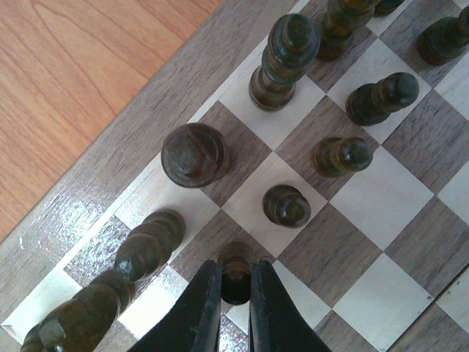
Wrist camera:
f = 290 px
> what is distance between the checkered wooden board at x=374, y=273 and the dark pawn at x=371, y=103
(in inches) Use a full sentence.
Measured point to point, the checkered wooden board at x=374, y=273 and the dark pawn at x=371, y=103 are 2.6 inches apart.
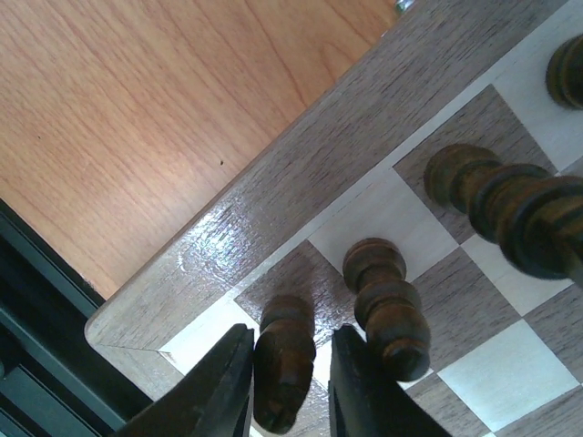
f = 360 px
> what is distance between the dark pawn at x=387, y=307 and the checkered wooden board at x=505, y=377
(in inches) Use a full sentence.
Measured point to point, the dark pawn at x=387, y=307 and the checkered wooden board at x=505, y=377 are 2.6 inches apart.
